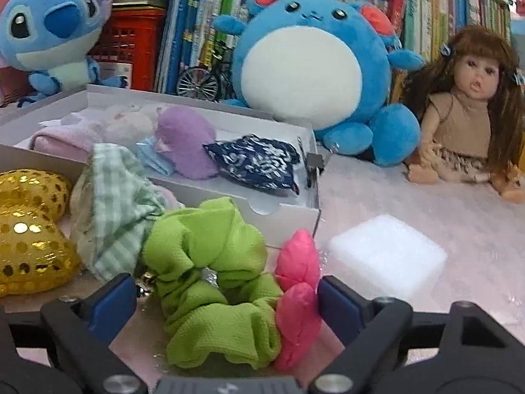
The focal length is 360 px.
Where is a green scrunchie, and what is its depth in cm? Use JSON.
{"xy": [210, 234], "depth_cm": 16.7}
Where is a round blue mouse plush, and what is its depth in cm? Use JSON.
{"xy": [313, 60], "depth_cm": 38.6}
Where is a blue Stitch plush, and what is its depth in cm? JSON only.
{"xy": [52, 20], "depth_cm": 35.6}
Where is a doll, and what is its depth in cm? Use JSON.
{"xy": [465, 98], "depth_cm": 39.9}
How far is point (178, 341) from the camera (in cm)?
14.4
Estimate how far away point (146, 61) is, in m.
0.522
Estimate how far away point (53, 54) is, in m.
0.388
